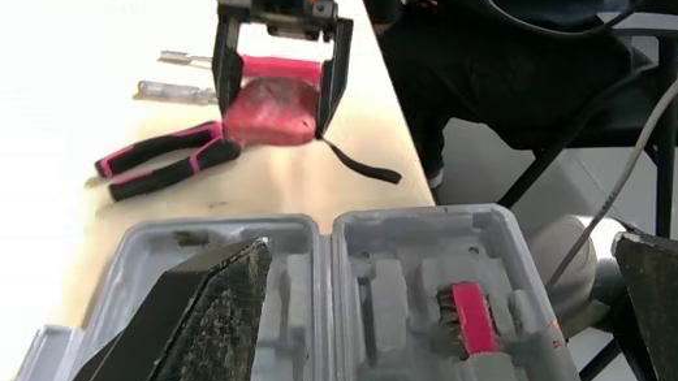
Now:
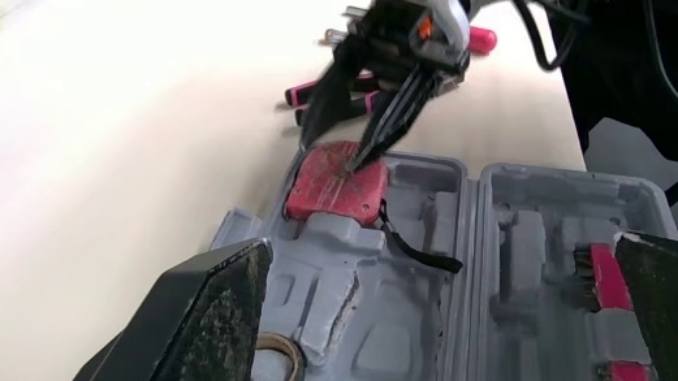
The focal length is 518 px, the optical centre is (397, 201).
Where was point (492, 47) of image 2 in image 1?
hidden
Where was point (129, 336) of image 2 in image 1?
on the gripper
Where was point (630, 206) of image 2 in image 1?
[485, 232]
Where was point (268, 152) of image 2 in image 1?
[87, 239]
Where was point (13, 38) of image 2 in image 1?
out of view
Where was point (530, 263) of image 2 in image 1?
[393, 318]
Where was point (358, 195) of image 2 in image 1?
hidden
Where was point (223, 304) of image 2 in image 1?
on the gripper
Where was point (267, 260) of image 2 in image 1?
on the gripper
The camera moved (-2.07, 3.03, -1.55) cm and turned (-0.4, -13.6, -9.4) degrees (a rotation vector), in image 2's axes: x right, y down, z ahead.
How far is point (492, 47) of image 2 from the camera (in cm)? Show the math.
Match in image 1: hidden, so can't triangulate
Depth ≈ 48.3 cm
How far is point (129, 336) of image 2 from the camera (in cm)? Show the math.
Match in image 1: it moves with the camera, so can't triangulate
Depth ≈ 6.3 cm
